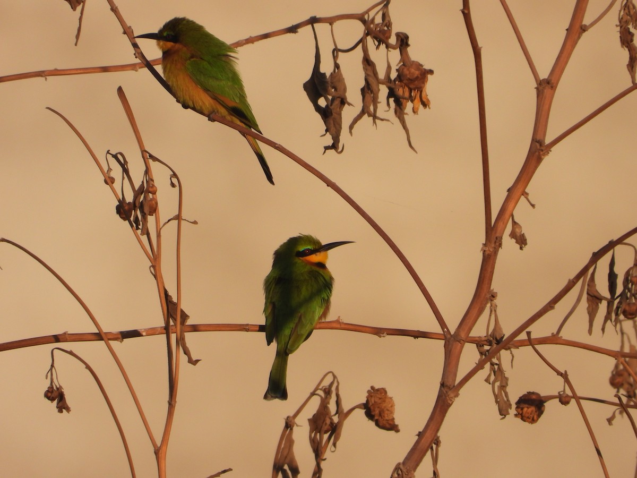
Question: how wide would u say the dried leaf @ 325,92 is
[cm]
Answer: Looks like 2.7 cm.

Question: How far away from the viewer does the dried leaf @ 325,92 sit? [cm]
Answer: Approximately 77.8 cm.

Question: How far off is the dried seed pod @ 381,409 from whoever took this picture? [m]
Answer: 0.703 m or so.

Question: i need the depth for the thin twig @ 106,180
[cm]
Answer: That's 70.0 cm.

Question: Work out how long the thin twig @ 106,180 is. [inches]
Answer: around 4.9 in

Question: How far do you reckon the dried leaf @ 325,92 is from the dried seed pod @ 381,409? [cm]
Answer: It comes to 23.9 cm.

